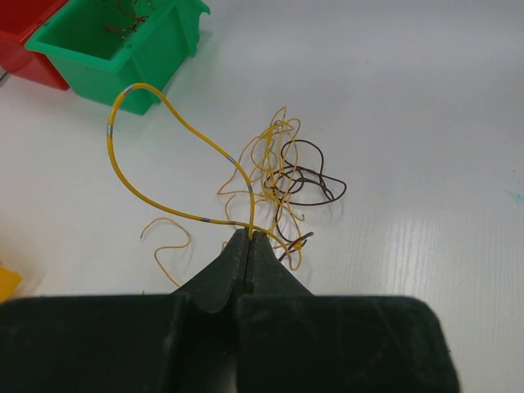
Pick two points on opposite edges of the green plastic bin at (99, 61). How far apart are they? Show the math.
Physical size ≈ 17.0 cm
Edge pixels: (41, 52), (195, 52)
Apparent size = 195 − 41 = 154 px
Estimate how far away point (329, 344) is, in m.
0.031
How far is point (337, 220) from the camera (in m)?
0.305
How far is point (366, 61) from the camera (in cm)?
39.8
